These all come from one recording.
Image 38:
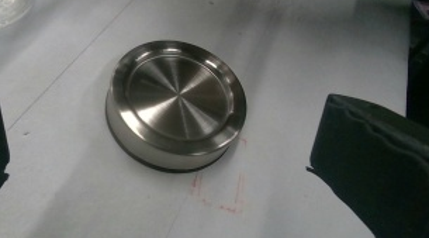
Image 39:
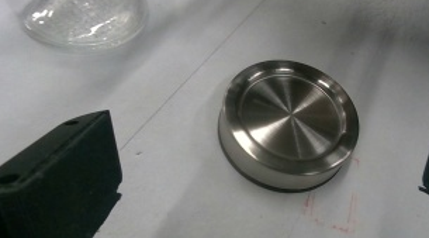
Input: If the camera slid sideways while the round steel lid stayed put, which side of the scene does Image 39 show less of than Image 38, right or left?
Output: right
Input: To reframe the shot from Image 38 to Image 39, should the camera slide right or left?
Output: left
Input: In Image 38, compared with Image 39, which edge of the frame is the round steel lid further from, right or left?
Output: right
